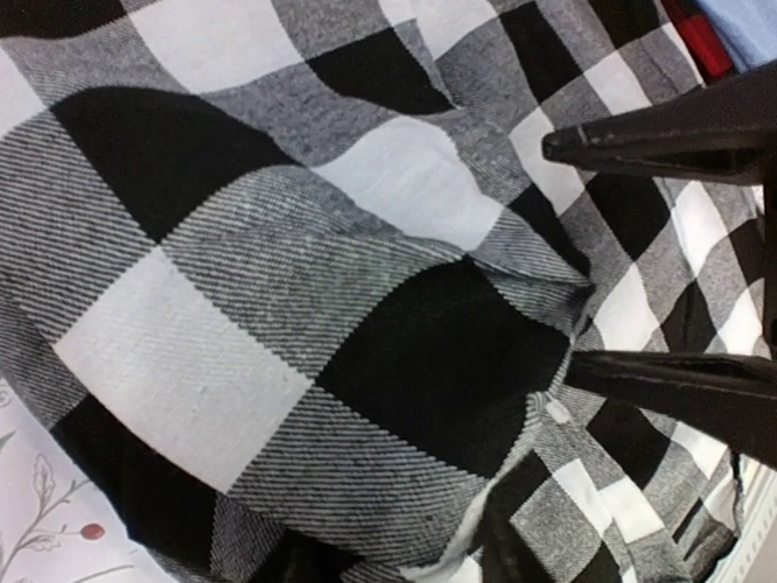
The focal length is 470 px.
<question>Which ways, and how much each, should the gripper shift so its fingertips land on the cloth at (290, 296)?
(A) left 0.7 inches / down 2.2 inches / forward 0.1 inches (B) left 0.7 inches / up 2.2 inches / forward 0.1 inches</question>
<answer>B</answer>
